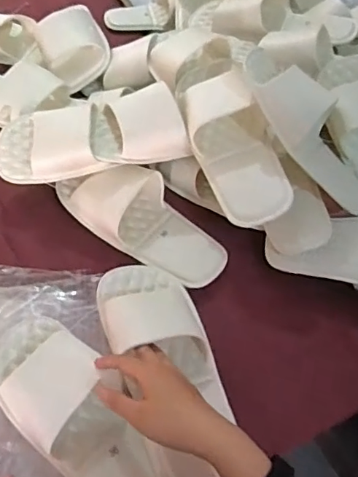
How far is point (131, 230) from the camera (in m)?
0.662
